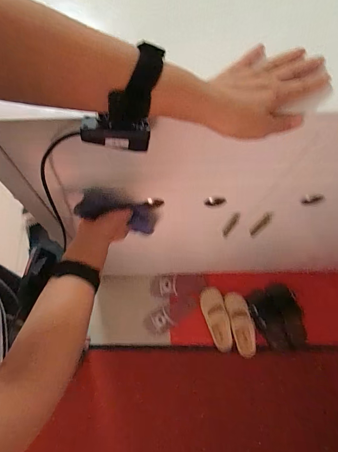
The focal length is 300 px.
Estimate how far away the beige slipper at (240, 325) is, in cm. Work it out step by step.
Opposite edges: (233, 292), (250, 357)
Physical size across the line of sight ≈ 24.1 cm
Apparent size = √((250 - 233)² + (357 - 292)²) = 67 px
Depth = focal length × physical size / apparent size = 300 × 24.1 / 67 = 107.9 cm
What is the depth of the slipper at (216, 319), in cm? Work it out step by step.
Opposite edges: (207, 287), (226, 351)
Physical size across the line of sight ≈ 24.3 cm
Apparent size = √((226 - 207)² + (351 - 287)²) = 67 px
Depth = focal length × physical size / apparent size = 300 × 24.3 / 67 = 108.8 cm
